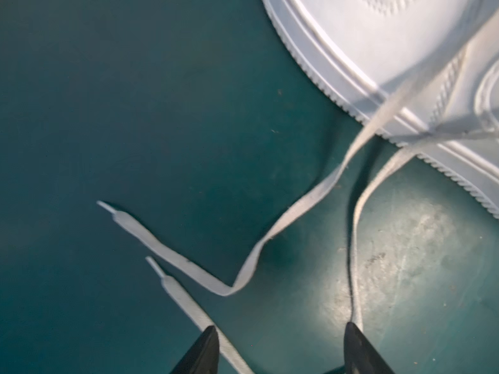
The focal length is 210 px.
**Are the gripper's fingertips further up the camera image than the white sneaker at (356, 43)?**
no

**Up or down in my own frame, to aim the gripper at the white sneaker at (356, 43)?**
up

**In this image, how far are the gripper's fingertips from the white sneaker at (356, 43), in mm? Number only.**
125

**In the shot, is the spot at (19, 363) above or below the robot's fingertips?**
below

